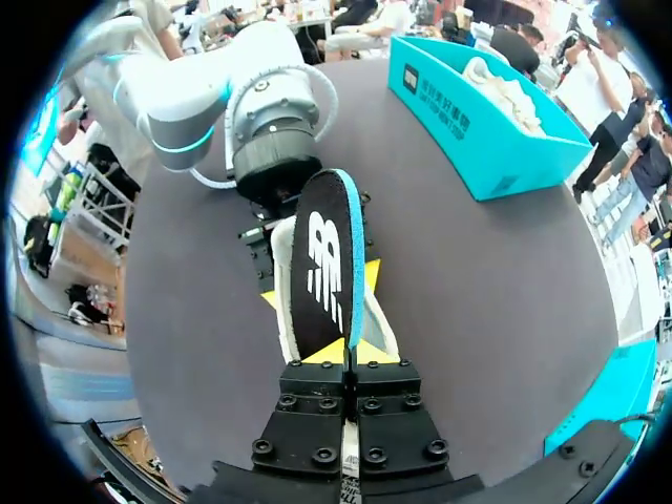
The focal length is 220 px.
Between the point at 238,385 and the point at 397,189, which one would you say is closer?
the point at 238,385

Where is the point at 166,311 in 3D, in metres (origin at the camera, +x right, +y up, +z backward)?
(-0.279, -0.080, -0.240)

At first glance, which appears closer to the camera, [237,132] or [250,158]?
[250,158]

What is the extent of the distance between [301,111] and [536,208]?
396 millimetres

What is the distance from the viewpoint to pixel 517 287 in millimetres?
241

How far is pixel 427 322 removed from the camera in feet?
0.76

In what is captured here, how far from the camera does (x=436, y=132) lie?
0.32 m

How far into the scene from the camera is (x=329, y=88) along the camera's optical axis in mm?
200

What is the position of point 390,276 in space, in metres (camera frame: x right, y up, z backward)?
(0.045, -0.021, -0.252)

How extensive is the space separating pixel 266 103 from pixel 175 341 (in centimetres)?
32.1

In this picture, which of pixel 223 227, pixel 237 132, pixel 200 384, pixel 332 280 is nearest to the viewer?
pixel 332 280

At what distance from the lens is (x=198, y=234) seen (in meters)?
0.28

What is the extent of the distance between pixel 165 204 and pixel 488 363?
0.59 meters

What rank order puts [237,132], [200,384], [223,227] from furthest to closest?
[223,227], [200,384], [237,132]

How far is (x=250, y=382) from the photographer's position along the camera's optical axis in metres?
0.21

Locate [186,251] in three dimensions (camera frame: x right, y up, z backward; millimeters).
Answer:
(-254, 10, -272)

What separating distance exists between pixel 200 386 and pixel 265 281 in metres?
0.19

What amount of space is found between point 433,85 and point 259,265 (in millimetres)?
370

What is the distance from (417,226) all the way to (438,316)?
11.6 cm

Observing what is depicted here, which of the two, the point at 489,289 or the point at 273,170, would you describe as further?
the point at 489,289

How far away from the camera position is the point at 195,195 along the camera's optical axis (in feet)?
1.01

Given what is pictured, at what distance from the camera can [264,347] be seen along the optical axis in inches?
8.93

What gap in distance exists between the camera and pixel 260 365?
219 mm
